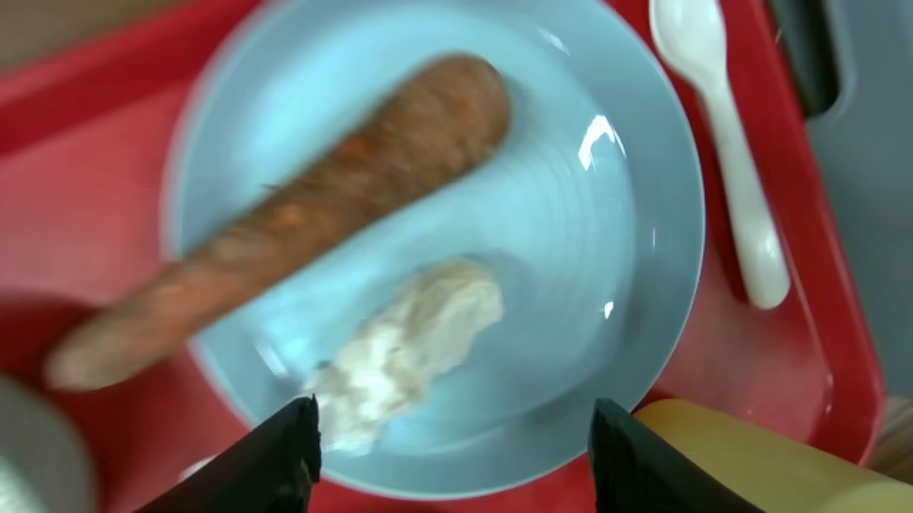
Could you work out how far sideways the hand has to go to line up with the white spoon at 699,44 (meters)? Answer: right 0.097 m
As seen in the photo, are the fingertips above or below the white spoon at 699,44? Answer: below
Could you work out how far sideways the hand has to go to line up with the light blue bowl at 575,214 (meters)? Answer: right 0.048 m
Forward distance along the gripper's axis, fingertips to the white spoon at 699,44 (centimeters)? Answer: 13.1 cm
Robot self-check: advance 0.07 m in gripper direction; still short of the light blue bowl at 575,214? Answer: yep
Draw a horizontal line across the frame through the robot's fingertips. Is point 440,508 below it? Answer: yep
